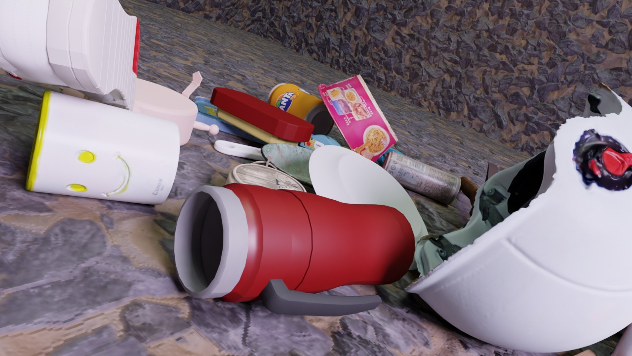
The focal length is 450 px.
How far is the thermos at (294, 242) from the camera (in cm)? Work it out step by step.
Opposite edges: (175, 226), (410, 264)
Real span across the line of sight ≈ 19.2 cm
Span in the image = √((410 − 175)² + (264 − 226)²) = 238 px
Distance from the camera = focal length × real span ÷ span in the image = 450 × 19.2 ÷ 238 = 36.3 cm
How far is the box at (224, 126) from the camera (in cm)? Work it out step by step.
Opposite edges: (197, 96), (263, 145)
Real span across the line of sight ≈ 14.1 cm
Span in the image = √((263 − 197)² + (145 − 96)²) = 82 px
Distance from the camera = focal length × real span ÷ span in the image = 450 × 14.1 ÷ 82 = 77.4 cm
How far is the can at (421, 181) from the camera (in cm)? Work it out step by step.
Opposite edges: (382, 163), (458, 193)
Real span across the line of sight ≈ 14.6 cm
Span in the image = √((458 − 382)² + (193 − 163)²) = 82 px
Distance from the camera = focal length × real span ÷ span in the image = 450 × 14.6 ÷ 82 = 80.1 cm
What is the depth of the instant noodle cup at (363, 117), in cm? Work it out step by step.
Opposite edges: (333, 83), (378, 158)
Real span across the line of sight ≈ 15.7 cm
Span in the image = √((378 − 333)² + (158 − 83)²) = 87 px
Distance from the camera = focal length × real span ÷ span in the image = 450 × 15.7 ÷ 87 = 81.2 cm
